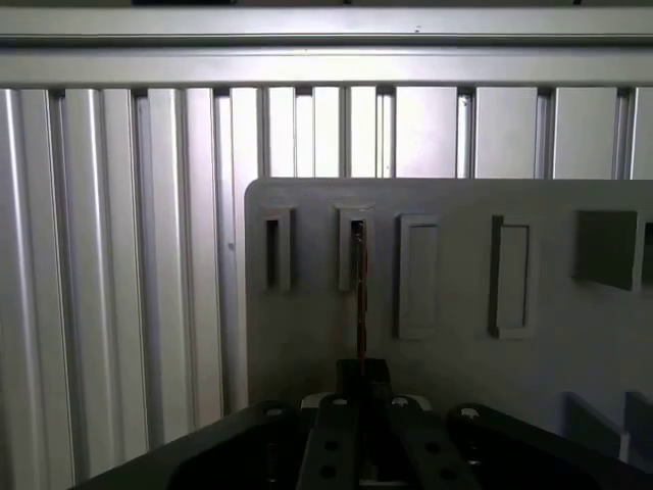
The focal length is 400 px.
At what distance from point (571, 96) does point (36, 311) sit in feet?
0.941

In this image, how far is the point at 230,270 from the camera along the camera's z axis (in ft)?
0.661

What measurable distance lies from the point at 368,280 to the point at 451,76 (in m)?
0.106

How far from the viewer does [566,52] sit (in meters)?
0.194

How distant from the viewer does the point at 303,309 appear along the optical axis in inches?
7.65

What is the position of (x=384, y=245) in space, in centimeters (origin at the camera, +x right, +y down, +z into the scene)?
(2.7, -0.2, 19.0)

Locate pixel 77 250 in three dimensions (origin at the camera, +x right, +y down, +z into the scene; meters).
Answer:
(-0.125, 0.001, 0.199)

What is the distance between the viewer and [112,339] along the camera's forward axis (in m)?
0.204

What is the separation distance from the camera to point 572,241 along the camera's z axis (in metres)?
0.193

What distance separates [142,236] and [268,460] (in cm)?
13.6

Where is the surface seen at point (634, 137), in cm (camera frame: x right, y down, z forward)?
(15.2, -5.5, 19.7)

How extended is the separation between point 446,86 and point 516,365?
0.467ft

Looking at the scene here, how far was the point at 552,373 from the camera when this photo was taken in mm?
200

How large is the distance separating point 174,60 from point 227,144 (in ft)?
0.150

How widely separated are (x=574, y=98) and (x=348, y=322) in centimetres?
15.5

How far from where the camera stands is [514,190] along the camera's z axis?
190 mm

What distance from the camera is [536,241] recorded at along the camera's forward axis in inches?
7.32

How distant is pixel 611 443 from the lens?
6.70 inches
